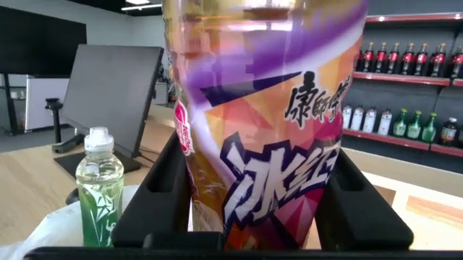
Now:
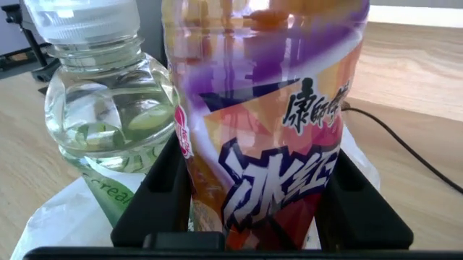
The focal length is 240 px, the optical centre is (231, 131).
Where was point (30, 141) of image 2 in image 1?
[40, 190]
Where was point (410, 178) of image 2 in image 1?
hidden
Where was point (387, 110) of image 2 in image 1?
hidden
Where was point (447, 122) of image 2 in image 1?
hidden
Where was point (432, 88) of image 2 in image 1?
hidden
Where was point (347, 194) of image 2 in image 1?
on the gripper
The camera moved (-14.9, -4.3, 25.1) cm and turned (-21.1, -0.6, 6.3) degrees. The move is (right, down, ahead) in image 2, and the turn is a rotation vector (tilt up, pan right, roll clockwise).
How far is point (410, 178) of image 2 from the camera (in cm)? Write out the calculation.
Same point in image 1: hidden, so can't triangulate
Estimated depth ≈ 29.1 cm
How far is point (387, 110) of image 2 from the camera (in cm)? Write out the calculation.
Same point in image 1: hidden, so can't triangulate
Estimated depth ≈ 41.1 cm
